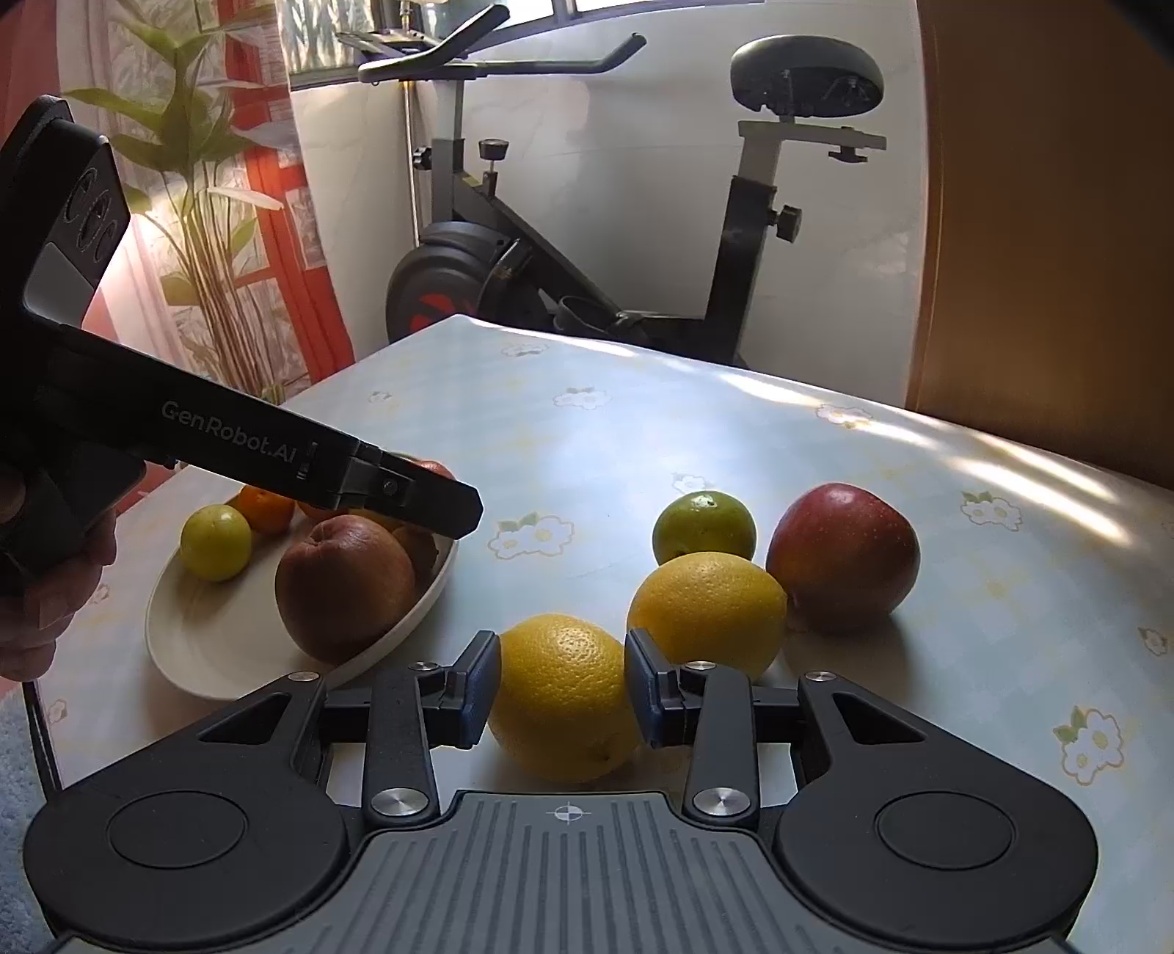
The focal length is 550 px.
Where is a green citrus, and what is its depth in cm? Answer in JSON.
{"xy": [703, 525], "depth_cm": 23.1}
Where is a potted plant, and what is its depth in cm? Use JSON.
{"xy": [199, 221], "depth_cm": 58.9}
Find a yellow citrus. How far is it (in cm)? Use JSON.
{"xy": [566, 654], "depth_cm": 17.1}
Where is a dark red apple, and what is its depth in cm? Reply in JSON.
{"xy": [345, 588], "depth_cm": 21.0}
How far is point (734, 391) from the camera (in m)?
0.410
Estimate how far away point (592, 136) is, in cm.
96.3
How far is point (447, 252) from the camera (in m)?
0.978
